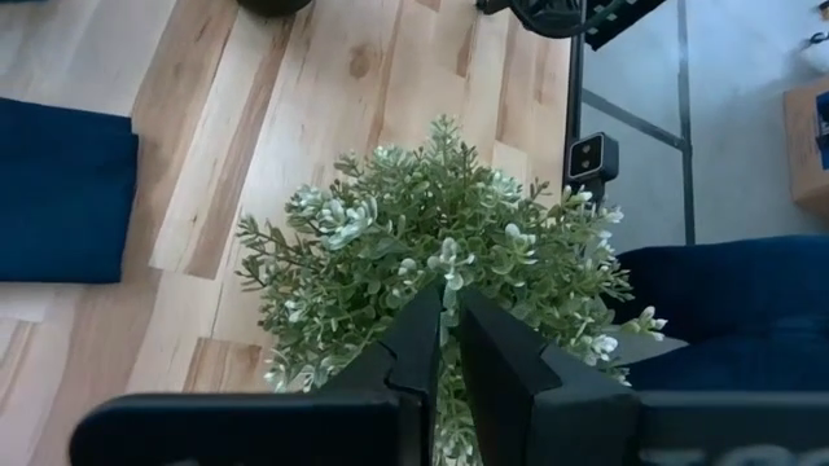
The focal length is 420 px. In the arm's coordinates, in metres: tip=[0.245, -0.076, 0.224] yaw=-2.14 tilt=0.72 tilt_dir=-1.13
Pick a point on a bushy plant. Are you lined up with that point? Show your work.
Bushy plant: at (421, 218)
Going straight down, the gripper lands at: (364, 322)
Gap right in the picture ≈ 0.020 m
Gap up in the picture ≈ 0.045 m
Picture right, in the arm's axes = (cos(yaw), sin(yaw)) = (cos(-2.14), sin(-2.14)) = (-0.539, -0.842)
Picture up, in the arm's axes = (-sin(yaw), cos(yaw)) = (0.842, -0.539)
Move = gap right × picture right + gap up × picture up = 0.020 × (-0.539, -0.842) + 0.045 × (0.842, -0.539) = (0.027, -0.041) m
Target = tip + move = (0.245, -0.076) + (0.027, -0.041) = (0.272, -0.117) m
Distance to move = √(0.027² + (-0.041)²) = 0.049 m
Lined up (within 0.02 m)? 0.049 ≥ 0.02, so no
